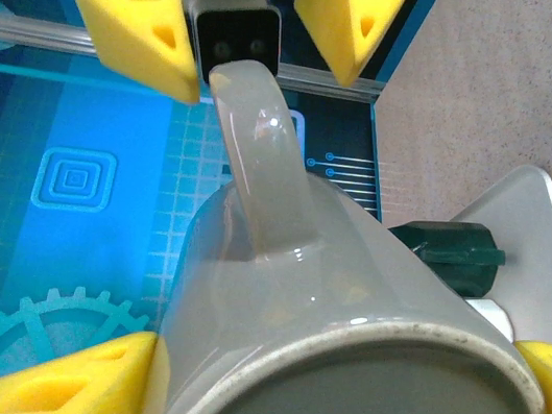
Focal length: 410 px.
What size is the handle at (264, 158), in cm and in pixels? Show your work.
Actual size ≈ 4.1 cm
Endpoints: (240, 62), (288, 250)
Size in the image = √((288 - 240)² + (250 - 62)²) = 194 px
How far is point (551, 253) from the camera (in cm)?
35.6
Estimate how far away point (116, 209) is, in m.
0.684
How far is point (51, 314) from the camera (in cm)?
60.2
